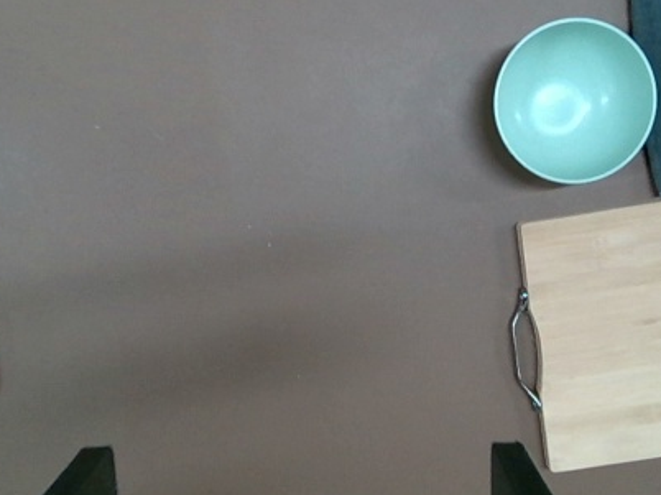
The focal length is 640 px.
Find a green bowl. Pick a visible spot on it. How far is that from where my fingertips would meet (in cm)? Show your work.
Where the fingertips would meet: pixel (305, 454), depth ≈ 16.4 cm
Green bowl: pixel (576, 96), depth ≈ 56.0 cm
Ahead = object depth - fingertip depth = 56.0 - 16.4 = 39.6 cm
Right of the fingertips ≈ 21.3 cm
Down from the fingertips ≈ -17.1 cm
Straight-line distance = √(ahead² + right² + down²) = √(39.6² + 21.3² + (-17.1)²) = 48.1 cm
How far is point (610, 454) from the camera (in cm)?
59.0
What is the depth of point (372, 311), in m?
0.589
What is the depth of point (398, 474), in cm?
60.4
